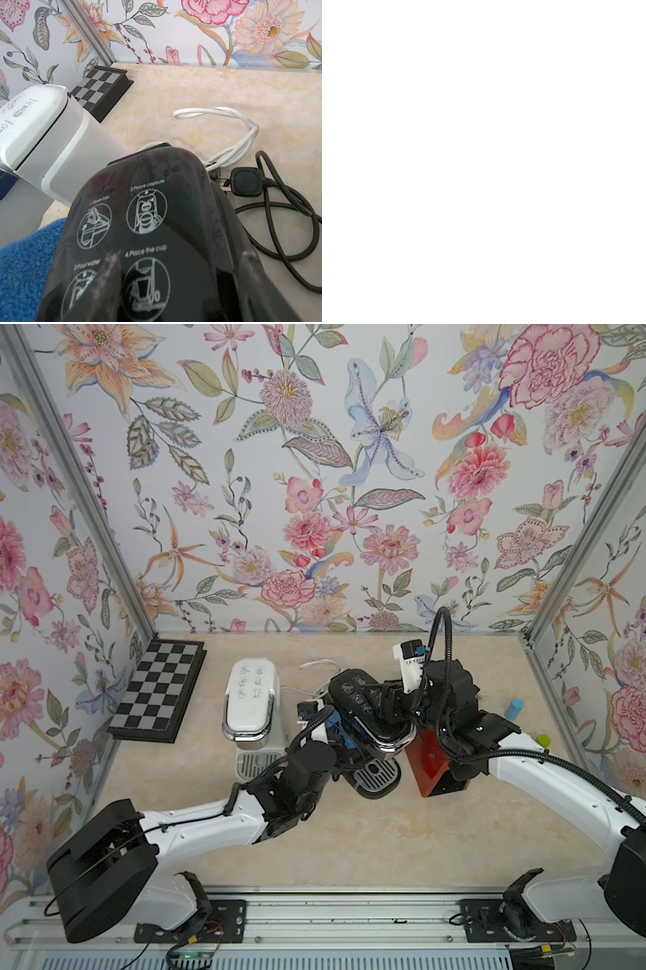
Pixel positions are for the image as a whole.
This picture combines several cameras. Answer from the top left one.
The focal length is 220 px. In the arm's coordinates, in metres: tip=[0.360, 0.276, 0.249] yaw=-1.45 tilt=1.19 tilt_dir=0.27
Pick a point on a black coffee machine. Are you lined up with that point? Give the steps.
Black coffee machine: pixel (150, 229)
Going straight down, the gripper lands at: (180, 270)
Gap right in the image ≈ -0.011 m
Gap up in the image ≈ 0.015 m
Image right, in the arm's axes = (cos(yaw), sin(yaw)) = (cos(-1.45), sin(-1.45)) = (0.121, -0.993)
Image up, in the arm's axes = (-sin(yaw), cos(yaw)) = (0.993, 0.121)
Move = gap right × image right + gap up × image up = -0.011 × (0.121, -0.993) + 0.015 × (0.993, 0.121) = (0.014, 0.013) m
Target = tip + move = (0.360, 0.276) + (0.014, 0.013) = (0.374, 0.289) m
Distance to move = √(0.014² + 0.013²) = 0.019 m
Lined up (within 0.02 m)? 0.019 < 0.02, so yes
